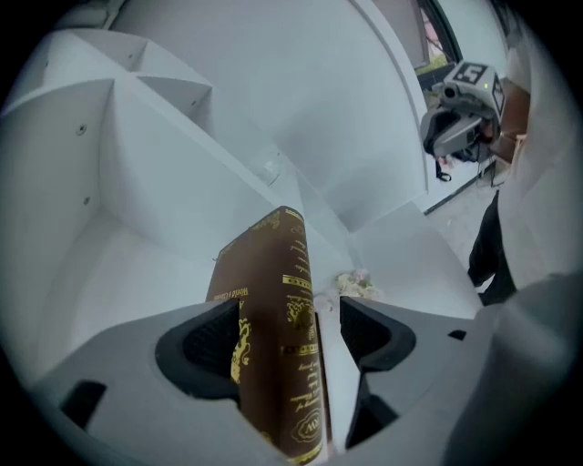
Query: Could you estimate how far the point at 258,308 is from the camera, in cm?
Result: 8.2
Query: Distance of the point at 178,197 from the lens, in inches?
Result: 5.9
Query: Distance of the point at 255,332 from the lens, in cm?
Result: 7.2
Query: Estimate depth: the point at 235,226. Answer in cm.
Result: 19.7
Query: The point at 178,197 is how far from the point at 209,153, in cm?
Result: 8.0
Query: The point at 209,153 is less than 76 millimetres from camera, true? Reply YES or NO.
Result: NO.
